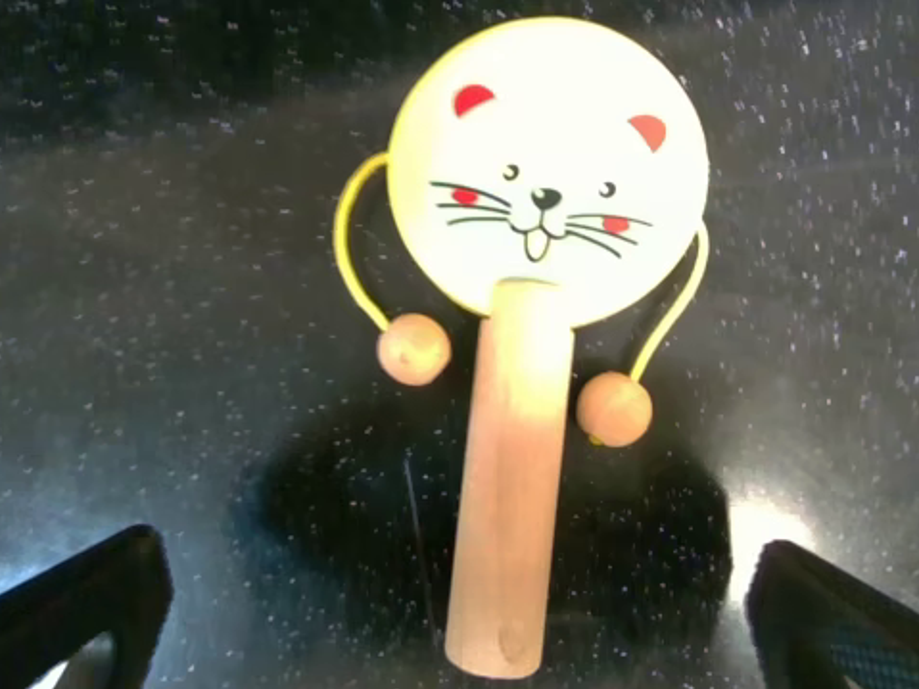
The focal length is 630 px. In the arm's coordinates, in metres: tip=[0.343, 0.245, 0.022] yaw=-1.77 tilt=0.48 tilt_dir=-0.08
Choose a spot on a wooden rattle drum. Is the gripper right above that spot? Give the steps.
Wooden rattle drum: pixel (543, 192)
Where the gripper would land: (460, 544)
Gap right in the picture ≈ 0.011 m
Gap up in the picture ≈ 0.055 m
Picture right, in the arm's axes = (cos(yaw), sin(yaw)) = (cos(-1.77), sin(-1.77)) = (-0.198, -0.980)
Picture up, in the arm's axes = (-sin(yaw), cos(yaw)) = (0.980, -0.198)
Move = gap right × picture right + gap up × picture up = 0.011 × (-0.198, -0.980) + 0.055 × (0.980, -0.198) = (0.052, -0.022) m
Target = tip + move = (0.343, 0.245) + (0.052, -0.022) = (0.395, 0.223) m
Distance to move = √(0.052² + (-0.022)²) = 0.056 m
Lined up (within 0.02 m)? 0.056 ≥ 0.02, so no
